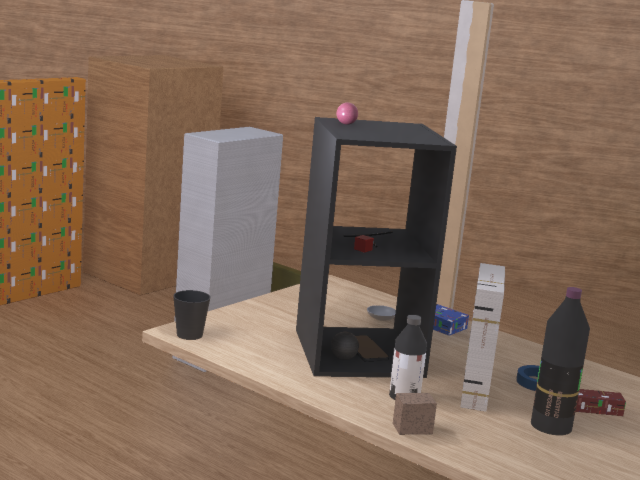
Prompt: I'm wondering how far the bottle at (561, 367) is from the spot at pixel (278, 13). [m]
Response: 3.5

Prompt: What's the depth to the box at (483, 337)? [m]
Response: 2.1

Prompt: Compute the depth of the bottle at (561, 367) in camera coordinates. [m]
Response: 2.0

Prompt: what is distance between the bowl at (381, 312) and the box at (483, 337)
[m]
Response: 0.6

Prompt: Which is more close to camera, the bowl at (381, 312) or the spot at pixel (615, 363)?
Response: bowl at (381, 312)

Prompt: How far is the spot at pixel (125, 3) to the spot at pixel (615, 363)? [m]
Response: 3.1

